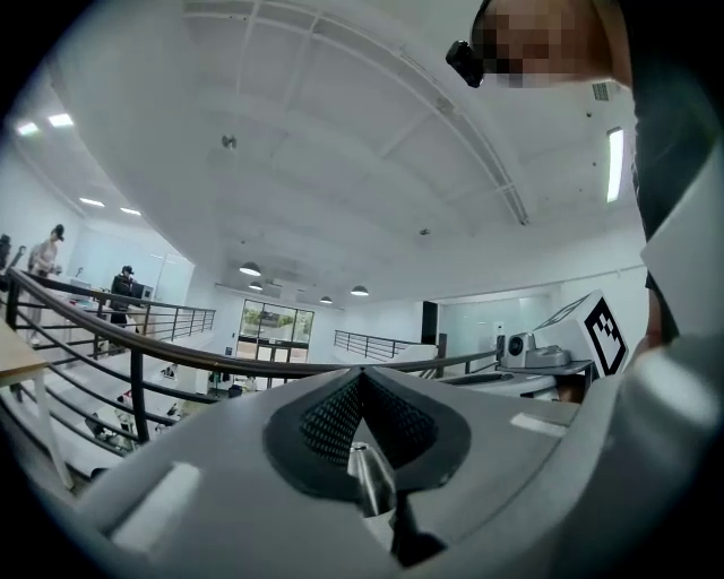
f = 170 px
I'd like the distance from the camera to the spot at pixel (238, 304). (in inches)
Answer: Along the camera's viewing axis, the spot at pixel (238, 304) is 232 inches out.
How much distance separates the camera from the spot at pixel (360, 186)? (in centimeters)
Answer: Along the camera's viewing axis, the spot at pixel (360, 186) is 275 centimeters out.
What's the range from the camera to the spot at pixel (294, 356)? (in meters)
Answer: From where the picture was taken, the spot at pixel (294, 356) is about 6.76 meters away.
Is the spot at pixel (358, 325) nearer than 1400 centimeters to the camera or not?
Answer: Yes
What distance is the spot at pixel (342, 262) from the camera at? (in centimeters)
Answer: Measured from the camera, the spot at pixel (342, 262) is 566 centimeters away.
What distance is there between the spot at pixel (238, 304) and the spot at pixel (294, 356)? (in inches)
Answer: As the crow flies, the spot at pixel (238, 304) to the spot at pixel (294, 356) is 125 inches.
